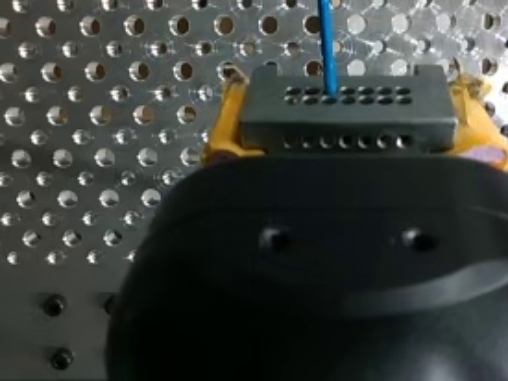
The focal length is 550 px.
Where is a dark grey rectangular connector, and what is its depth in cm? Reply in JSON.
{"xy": [390, 115], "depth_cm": 12.1}
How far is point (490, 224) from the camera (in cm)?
8.0
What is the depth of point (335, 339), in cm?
6.7
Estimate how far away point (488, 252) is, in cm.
7.5
